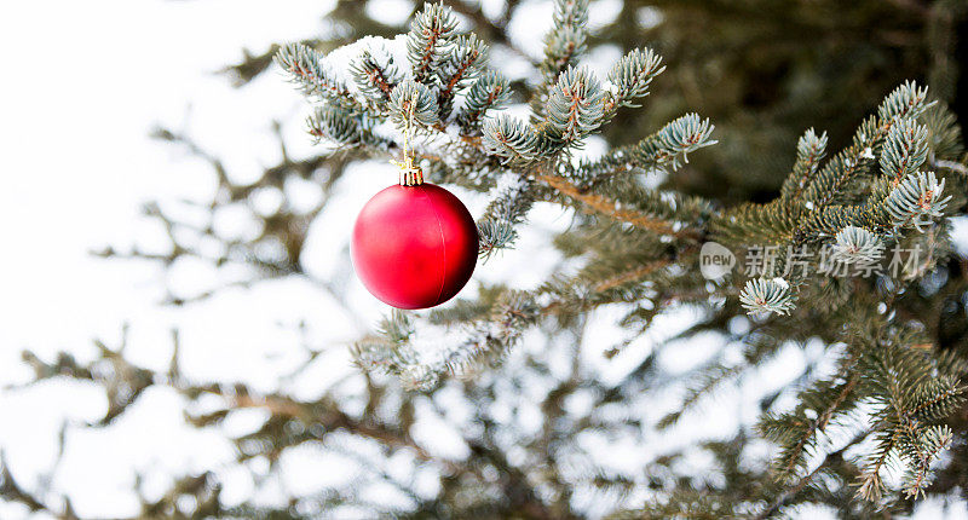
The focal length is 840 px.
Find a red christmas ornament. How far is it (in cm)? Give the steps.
Position in the image: (414, 243)
Edges: (408, 161), (415, 307)
Apparent span = sqrt((415 - 408)^2 + (307 - 161)^2) = 146 px
True span ≈ 7.0 cm
Depth = focal length * true span / apparent span = 840 * 7.0 / 146 = 40.3 cm
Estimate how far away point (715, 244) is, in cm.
47.6
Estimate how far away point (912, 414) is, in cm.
38.5
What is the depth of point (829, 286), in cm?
45.8
